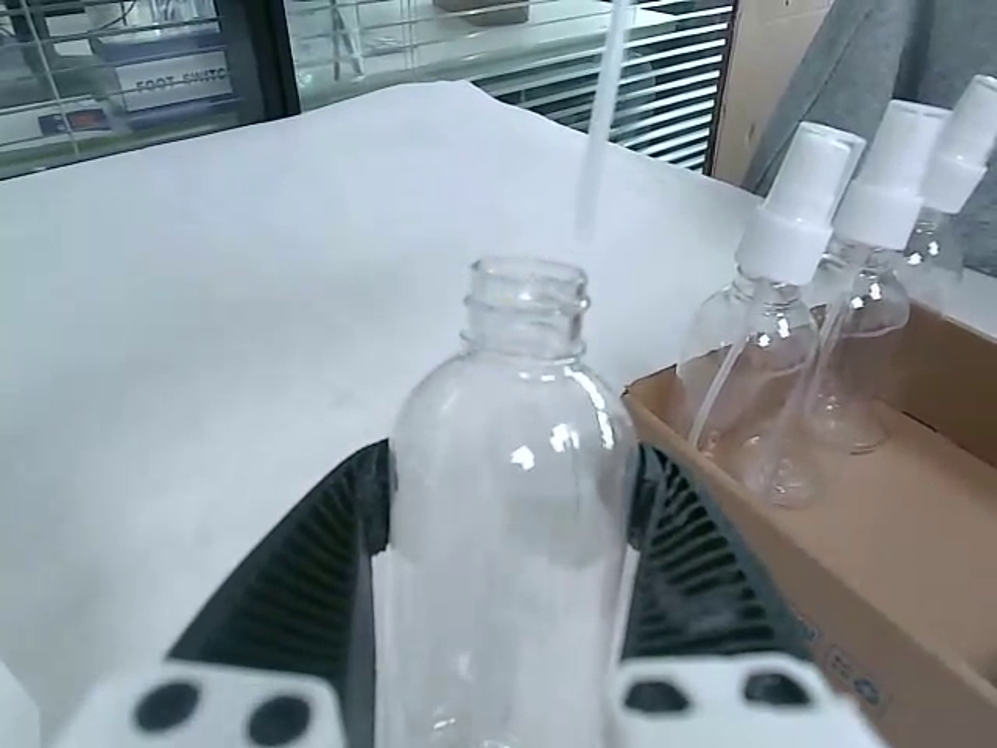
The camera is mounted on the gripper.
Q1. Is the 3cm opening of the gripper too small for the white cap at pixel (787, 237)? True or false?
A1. False

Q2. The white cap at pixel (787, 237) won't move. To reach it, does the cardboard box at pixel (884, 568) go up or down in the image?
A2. Up

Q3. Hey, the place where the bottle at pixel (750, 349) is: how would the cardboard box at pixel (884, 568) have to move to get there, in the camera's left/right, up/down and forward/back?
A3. Left: 6.2cm, up: 8.0cm and back: 3.7cm

